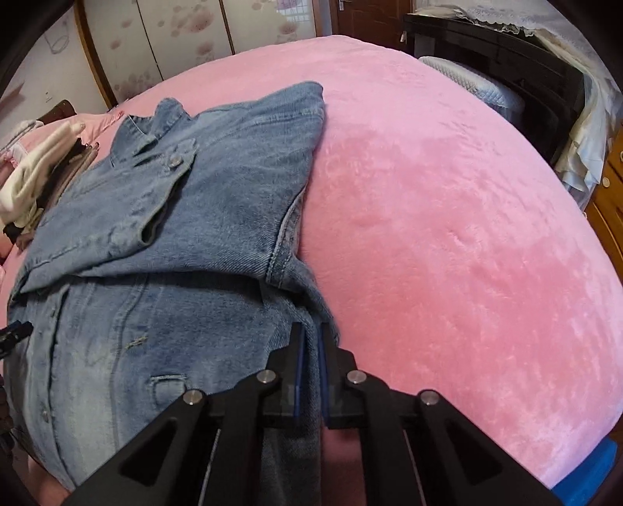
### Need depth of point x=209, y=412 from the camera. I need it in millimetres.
I'd estimate 62 mm.

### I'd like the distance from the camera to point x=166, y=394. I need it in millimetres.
92 mm or so.

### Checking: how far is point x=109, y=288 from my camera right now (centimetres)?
Point x=109, y=288 sits about 13.2 cm away.

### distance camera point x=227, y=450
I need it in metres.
0.044 m, roughly.

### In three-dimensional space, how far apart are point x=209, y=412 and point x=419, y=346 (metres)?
Best guess: 0.091 m.

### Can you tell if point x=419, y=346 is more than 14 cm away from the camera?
No

